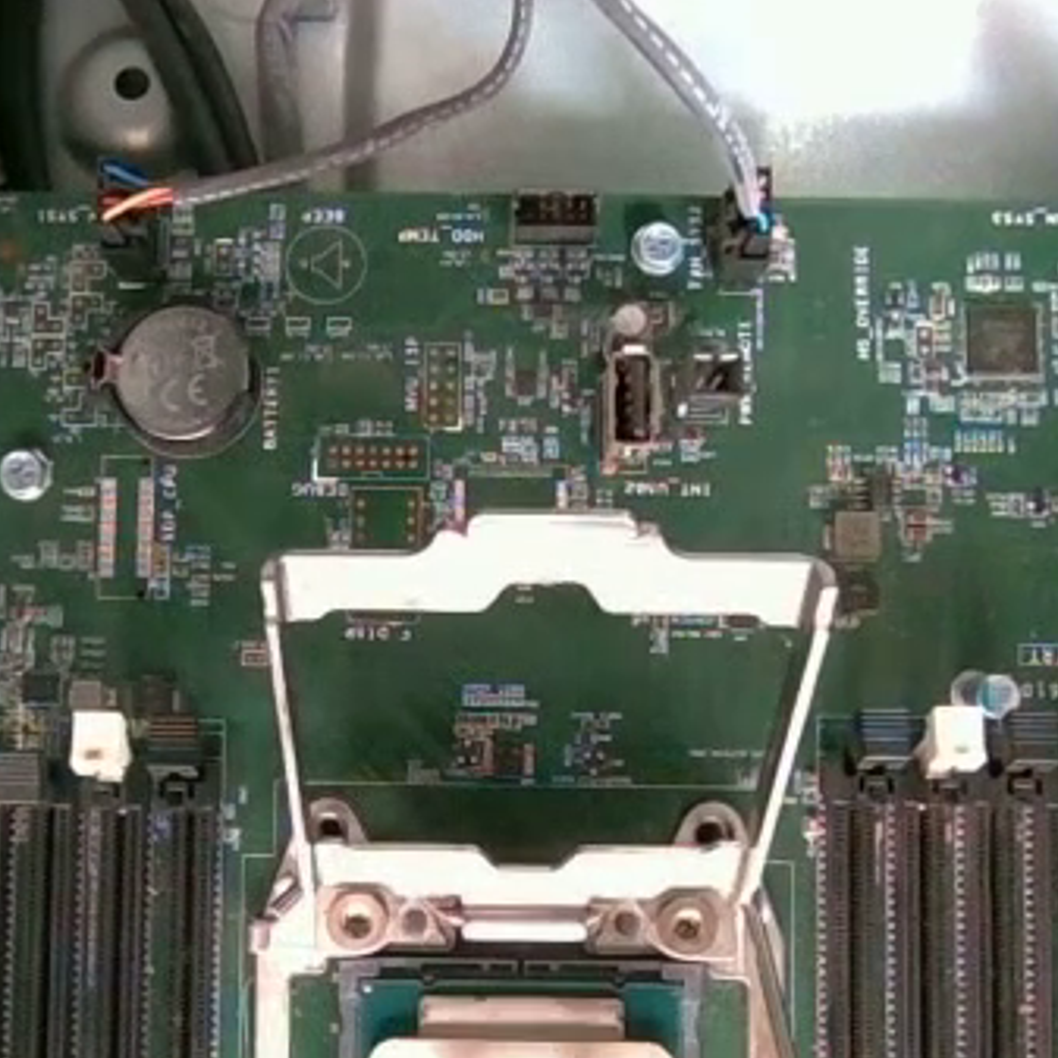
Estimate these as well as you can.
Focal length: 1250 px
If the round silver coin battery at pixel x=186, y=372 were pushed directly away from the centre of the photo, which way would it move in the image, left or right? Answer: left
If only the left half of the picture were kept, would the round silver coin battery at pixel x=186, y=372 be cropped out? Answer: no
